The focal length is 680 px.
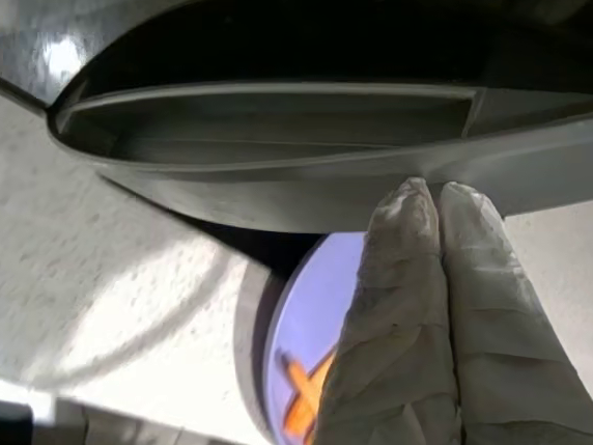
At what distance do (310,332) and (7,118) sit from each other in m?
0.208

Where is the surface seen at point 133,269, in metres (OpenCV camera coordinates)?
(-0.080, 0.024, 0.348)

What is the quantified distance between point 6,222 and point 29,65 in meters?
0.069

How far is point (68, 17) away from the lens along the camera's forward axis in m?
0.315

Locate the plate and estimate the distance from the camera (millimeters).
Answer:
[317,322], 421 millimeters

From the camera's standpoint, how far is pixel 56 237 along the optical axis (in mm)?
322

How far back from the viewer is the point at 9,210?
309 mm

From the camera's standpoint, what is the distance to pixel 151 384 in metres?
0.360

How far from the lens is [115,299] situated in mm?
343

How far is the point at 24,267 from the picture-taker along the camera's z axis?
315 mm

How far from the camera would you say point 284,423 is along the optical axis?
414 millimetres

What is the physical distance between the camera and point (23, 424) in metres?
0.922

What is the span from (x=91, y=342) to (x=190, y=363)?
2.29 inches

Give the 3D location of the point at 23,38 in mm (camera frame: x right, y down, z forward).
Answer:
(-115, -78, 306)
